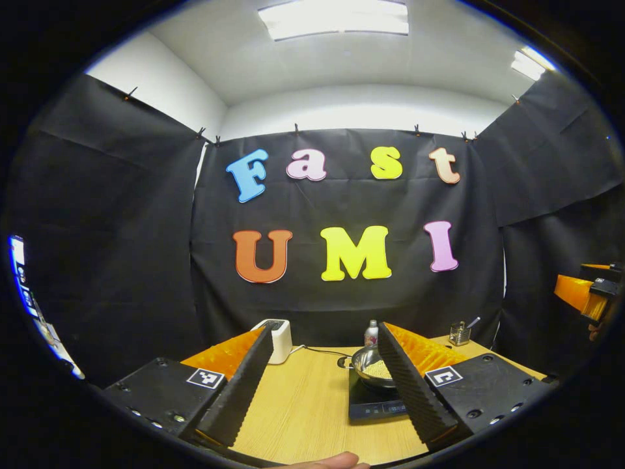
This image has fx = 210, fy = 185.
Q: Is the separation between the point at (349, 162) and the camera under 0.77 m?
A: No
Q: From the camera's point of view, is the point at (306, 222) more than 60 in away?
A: No
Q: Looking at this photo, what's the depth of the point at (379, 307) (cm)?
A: 91.4 cm
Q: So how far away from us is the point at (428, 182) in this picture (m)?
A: 0.999 m
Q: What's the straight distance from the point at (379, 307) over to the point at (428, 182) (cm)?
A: 80.7 cm
